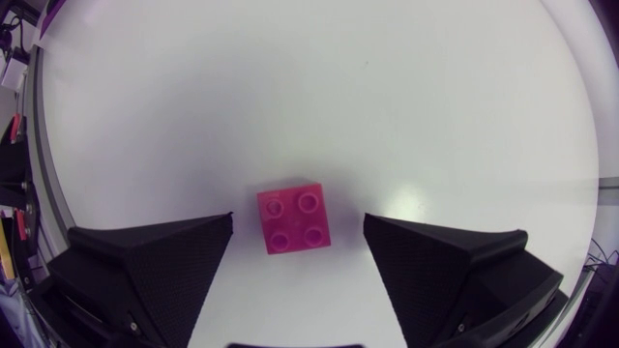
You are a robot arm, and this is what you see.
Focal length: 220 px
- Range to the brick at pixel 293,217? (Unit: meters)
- Approximately 0.106 m.
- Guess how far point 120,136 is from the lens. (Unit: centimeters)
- Around 12.8 cm.
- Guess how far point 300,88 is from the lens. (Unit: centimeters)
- It's 12.8 cm away.
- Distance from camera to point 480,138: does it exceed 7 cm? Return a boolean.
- True
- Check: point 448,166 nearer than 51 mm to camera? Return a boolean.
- False
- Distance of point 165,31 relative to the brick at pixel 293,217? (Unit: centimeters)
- The distance is about 17.7 cm.
